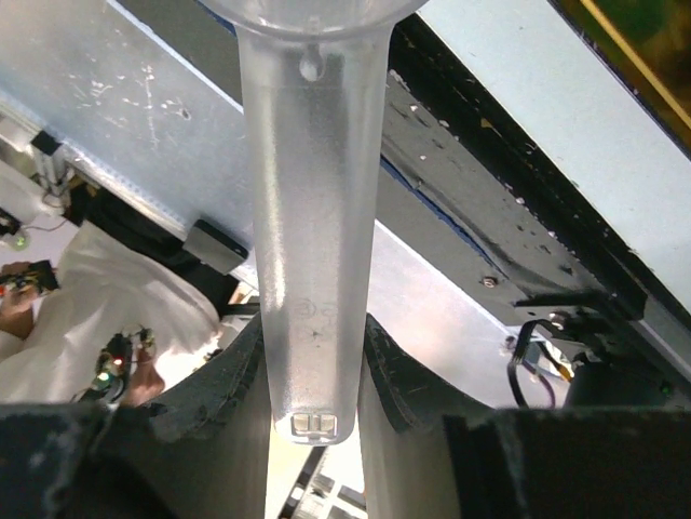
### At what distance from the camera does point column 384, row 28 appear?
Around 6.9cm.

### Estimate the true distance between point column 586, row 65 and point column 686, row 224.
I'd say 10.5cm.

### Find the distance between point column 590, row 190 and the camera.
Somewhere near 24.6cm.

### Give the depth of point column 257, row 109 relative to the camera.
Estimated at 7.5cm.

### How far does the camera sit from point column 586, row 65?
Somewhere near 19.0cm.

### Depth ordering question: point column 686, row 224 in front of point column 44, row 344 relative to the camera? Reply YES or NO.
YES.

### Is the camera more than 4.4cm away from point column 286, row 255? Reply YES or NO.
YES.

